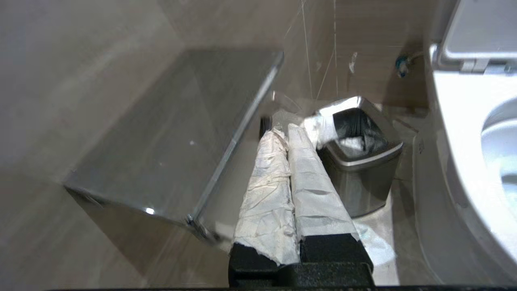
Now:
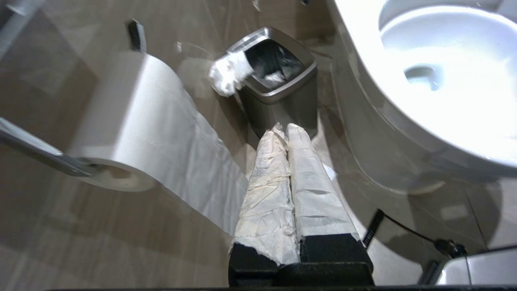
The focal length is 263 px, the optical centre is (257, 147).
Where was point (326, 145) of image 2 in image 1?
[391, 221]
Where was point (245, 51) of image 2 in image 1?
[333, 115]
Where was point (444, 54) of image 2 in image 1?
out of view
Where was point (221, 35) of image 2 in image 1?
[314, 94]
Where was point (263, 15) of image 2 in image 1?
[355, 76]
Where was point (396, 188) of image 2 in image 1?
out of view
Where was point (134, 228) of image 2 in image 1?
[210, 267]
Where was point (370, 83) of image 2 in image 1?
[459, 190]
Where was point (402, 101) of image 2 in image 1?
[494, 223]
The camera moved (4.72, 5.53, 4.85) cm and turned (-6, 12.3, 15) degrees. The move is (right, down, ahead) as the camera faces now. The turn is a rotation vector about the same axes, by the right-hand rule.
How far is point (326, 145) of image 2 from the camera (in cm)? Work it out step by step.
In image 1: (391, 221)
Lens distortion: small
With the camera's turn undone = (391, 221) rotated by (6, -12.3, -15) degrees = (334, 161)
Shift in y = 161 - 145 = 16 px
Pixels from centre = 161 - 147 = 14 px
Depth = (focal length * move down - pixels from centre * move ahead) / shift = (263 * 5.53 - 14 * 4.85) / 16 = (1454.39 - 67.9) / 16 = 1386.49 / 16 = 86.7 cm
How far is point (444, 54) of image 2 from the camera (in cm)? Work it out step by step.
In image 1: out of view, so can't triangulate
Estimated depth: about 60.3 cm
